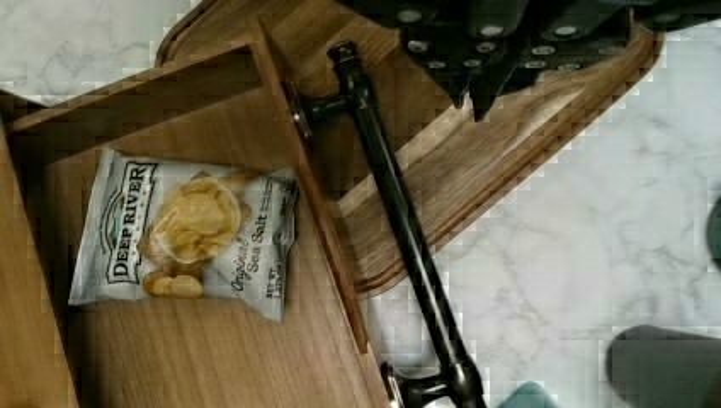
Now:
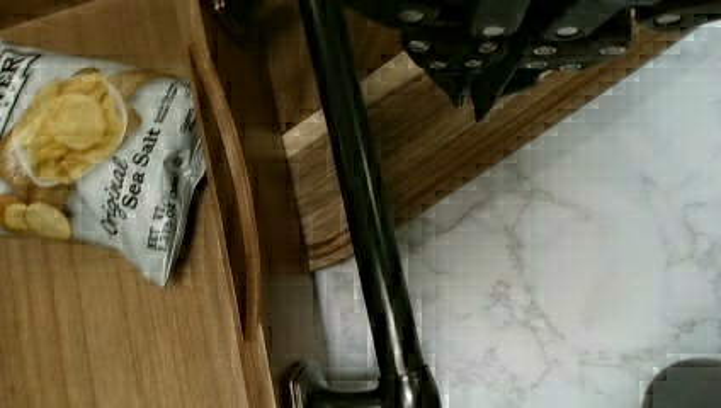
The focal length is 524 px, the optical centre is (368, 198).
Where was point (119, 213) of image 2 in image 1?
[245, 276]
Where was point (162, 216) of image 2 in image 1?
[275, 274]
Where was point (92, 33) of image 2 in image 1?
[186, 140]
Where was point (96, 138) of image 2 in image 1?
[219, 225]
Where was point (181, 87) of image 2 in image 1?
[275, 183]
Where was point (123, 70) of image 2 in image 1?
[228, 172]
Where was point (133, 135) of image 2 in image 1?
[247, 220]
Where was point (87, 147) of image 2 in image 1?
[214, 232]
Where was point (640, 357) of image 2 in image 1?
[600, 330]
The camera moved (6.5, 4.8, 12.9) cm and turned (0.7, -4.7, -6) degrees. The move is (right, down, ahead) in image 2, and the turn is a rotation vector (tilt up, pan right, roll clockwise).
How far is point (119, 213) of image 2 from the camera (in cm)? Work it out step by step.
Same point in image 1: (245, 276)
Lens distortion: small
With the camera's turn undone = (245, 276) rotated by (-0.7, 4.7, 6) degrees = (282, 270)
Shift in x = 282 - 119 = 163 px
Pixels from centre = 282 - 368 = -86 px
Depth = (focal length · move right - pixels from centre · move ahead) / shift = (524 · 6.5 - (-86) · 12.9) / 163 = (3406 - (-1109.4)) / 163 = 4515.4 / 163 = 27.7 cm
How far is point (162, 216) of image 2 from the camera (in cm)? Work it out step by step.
Same point in image 1: (275, 274)
Lens distortion: small
With the camera's turn undone = (275, 274) rotated by (-0.7, 4.7, 6) degrees = (311, 272)
Shift in x = 311 - 162 = 149 px
Pixels from centre = 311 - 368 = -57 px
Depth = (focal length · move right - pixels from centre · move ahead) / shift = (524 · 6.5 - (-57) · 12.9) / 149 = (3406 - (-735.3)) / 149 = 4141.3 / 149 = 27.8 cm
